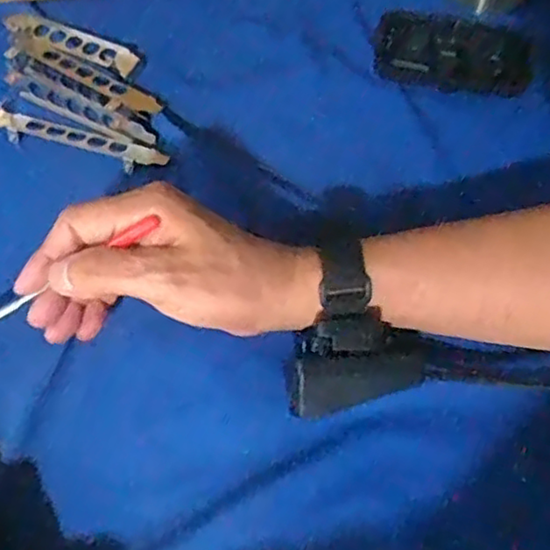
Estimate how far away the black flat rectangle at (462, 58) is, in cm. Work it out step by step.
Edges: (373, 45), (532, 64)
Real span ≈ 11.7 cm
Apparent span = √((532 − 373)² + (64 − 45)²) = 160 px
Focal length ≈ 670 px
Distance = focal length × real span / apparent span = 670 × 11.7 / 160 = 49.0 cm
